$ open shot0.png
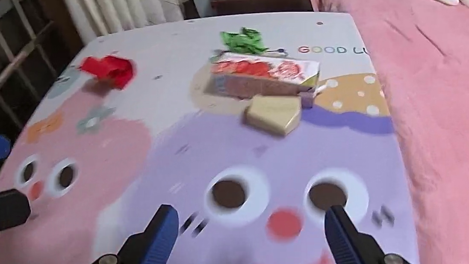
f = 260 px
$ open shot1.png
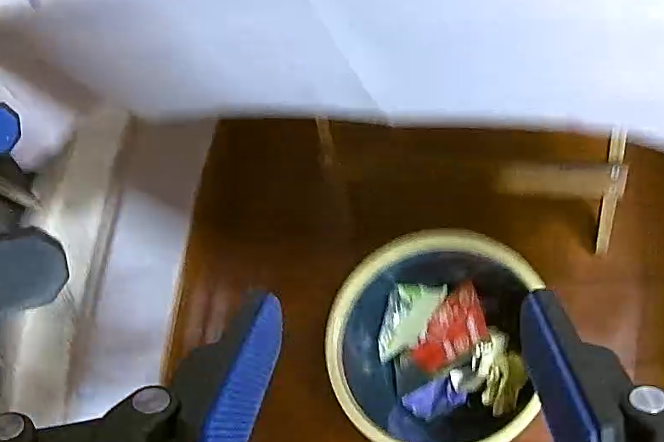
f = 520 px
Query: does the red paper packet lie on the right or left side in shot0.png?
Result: left
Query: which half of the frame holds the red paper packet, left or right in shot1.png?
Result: right
